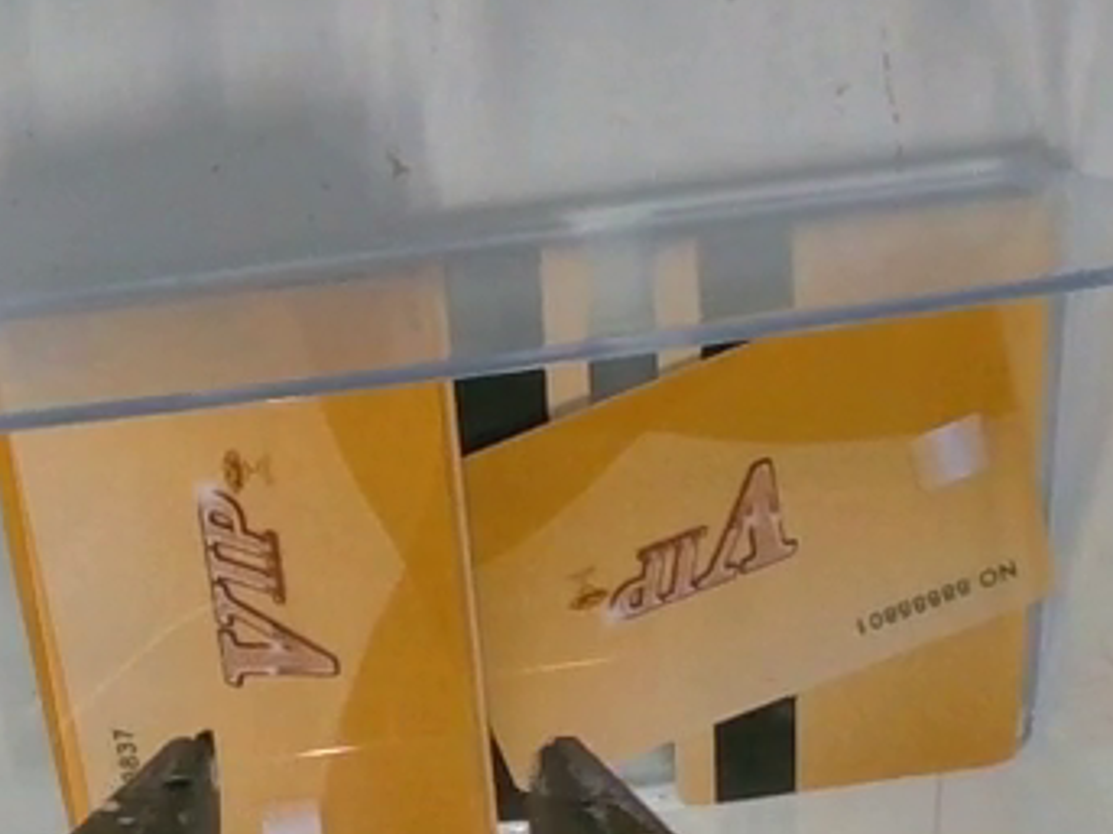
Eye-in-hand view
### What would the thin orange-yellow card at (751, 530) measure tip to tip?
83 mm, roughly.

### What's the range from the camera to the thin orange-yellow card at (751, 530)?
The camera is 199 mm from the thin orange-yellow card at (751, 530).

